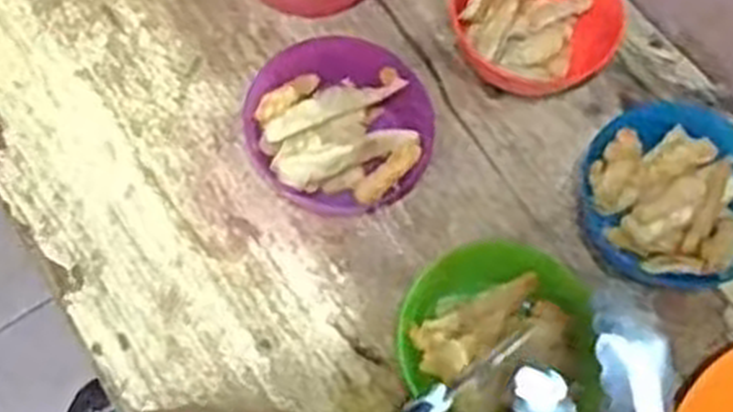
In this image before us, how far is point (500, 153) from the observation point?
2.206 feet

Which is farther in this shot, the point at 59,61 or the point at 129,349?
the point at 59,61

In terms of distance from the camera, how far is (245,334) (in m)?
0.615

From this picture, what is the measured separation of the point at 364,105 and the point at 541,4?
14.3cm

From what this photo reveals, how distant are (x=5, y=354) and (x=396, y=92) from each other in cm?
89.5

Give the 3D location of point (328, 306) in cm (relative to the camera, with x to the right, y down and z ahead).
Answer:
(-2.4, 6.1, 62.4)

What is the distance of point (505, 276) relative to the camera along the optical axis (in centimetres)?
62.1

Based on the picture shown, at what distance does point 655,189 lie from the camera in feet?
2.111

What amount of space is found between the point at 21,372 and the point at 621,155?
953mm

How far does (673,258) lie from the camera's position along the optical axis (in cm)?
63.6

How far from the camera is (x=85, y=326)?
609mm

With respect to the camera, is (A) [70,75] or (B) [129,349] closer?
(B) [129,349]

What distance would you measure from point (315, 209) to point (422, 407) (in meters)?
0.178

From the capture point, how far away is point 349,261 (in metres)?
0.634

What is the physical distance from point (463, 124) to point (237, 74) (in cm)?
15.7

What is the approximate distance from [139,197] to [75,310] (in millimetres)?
81

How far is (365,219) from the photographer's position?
643 mm

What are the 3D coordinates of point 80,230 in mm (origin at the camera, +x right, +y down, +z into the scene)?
(-181, 15, 630)

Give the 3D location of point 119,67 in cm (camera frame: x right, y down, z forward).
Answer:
(-16.8, -9.4, 67.1)

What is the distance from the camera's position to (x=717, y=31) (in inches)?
26.42
